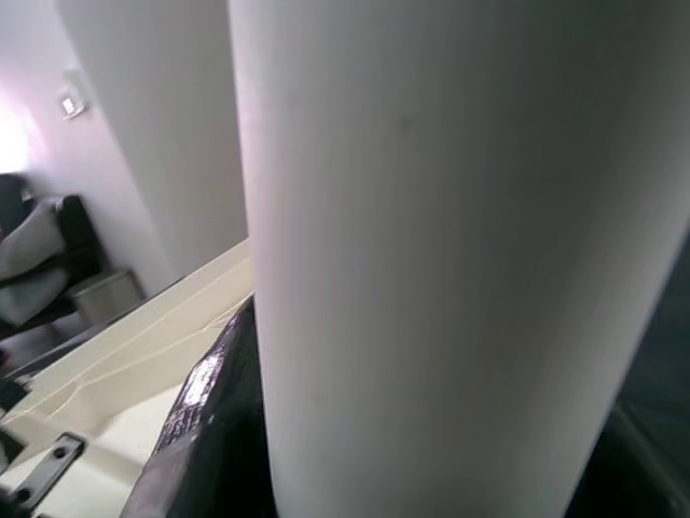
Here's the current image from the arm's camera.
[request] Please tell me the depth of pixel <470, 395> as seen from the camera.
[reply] About 5.2 cm from the camera.
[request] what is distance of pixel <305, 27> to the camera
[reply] 4.3 cm or so.
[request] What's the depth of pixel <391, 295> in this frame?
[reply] 4.9 cm.
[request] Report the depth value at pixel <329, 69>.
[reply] The depth is 4.4 cm.
